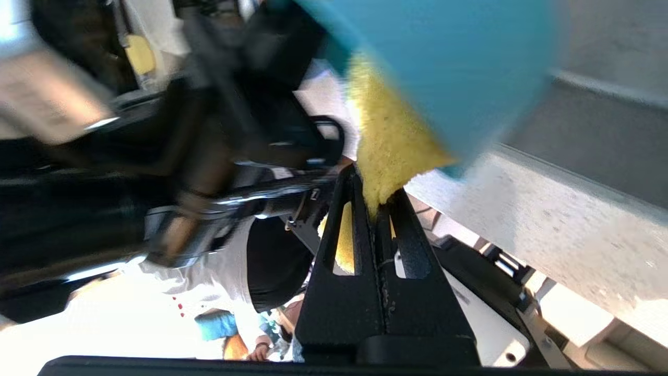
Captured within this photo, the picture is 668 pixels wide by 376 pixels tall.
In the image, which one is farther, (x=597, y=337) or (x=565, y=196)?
(x=597, y=337)

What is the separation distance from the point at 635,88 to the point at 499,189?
20.7 cm

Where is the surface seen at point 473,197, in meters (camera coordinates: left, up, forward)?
(-0.142, -0.010, 0.345)

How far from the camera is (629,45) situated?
35.9 cm

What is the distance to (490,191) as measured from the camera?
1.073 ft

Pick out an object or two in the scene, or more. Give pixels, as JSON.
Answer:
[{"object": "yellow sponge", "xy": [386, 141]}, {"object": "small teal bowl", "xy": [443, 62]}]

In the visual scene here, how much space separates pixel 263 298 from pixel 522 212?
0.924 metres

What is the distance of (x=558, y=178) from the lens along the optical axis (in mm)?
273

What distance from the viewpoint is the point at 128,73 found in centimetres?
112.3

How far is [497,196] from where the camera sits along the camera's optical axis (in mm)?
323

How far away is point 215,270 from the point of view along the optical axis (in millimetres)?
1018

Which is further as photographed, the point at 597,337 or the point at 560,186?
the point at 597,337

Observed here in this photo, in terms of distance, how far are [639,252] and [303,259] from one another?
39.63 inches

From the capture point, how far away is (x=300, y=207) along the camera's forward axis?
1.968ft

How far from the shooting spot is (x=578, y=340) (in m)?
0.998

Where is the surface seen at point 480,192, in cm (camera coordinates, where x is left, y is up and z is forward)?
(-14.6, -0.5, 33.6)

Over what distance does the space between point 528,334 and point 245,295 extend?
80.6 cm

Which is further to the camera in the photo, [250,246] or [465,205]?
[250,246]
